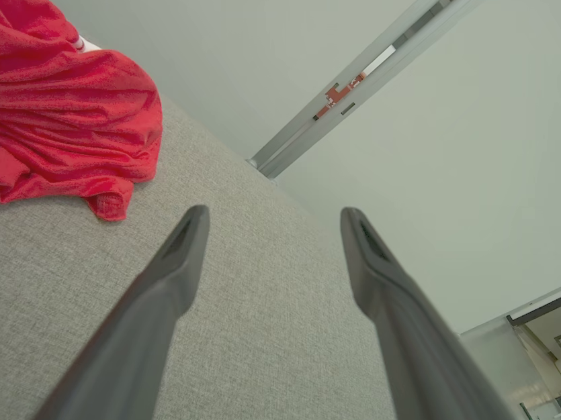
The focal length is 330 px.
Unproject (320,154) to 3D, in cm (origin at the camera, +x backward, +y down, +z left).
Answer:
(-79.0, -13.4, -9.5)

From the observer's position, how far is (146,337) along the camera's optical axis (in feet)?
0.216

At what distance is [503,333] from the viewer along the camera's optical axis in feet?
10.194

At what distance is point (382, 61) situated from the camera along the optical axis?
67.2 centimetres

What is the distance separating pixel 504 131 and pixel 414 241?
1.183 feet

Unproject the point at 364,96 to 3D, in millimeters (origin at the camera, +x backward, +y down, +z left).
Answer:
(-708, -246, -181)

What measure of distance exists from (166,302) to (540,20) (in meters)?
0.859

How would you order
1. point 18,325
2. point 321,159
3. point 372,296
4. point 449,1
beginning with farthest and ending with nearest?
1. point 321,159
2. point 449,1
3. point 18,325
4. point 372,296

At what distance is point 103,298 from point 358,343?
281mm

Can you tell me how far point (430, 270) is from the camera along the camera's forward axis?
1.032m

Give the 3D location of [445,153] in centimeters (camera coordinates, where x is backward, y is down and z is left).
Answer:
(-79.3, -13.4, -39.3)

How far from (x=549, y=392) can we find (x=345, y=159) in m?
3.688

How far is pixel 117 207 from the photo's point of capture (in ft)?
0.718

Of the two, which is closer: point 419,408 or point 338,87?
point 419,408

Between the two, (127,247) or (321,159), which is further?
(321,159)

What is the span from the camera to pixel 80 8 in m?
0.597

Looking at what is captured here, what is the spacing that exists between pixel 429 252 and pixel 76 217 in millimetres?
971

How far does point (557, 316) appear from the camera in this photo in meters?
3.445

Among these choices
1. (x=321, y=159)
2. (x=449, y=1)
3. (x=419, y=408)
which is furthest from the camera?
(x=321, y=159)

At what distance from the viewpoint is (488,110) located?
73.1 centimetres

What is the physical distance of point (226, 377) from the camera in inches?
8.91

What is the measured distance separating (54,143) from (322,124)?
62.3 cm

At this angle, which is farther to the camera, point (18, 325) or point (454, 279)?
point (454, 279)
